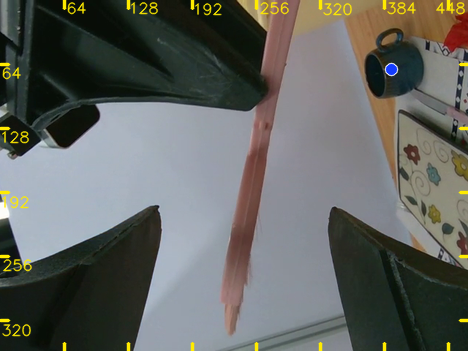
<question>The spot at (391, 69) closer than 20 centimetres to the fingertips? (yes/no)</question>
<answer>No</answer>
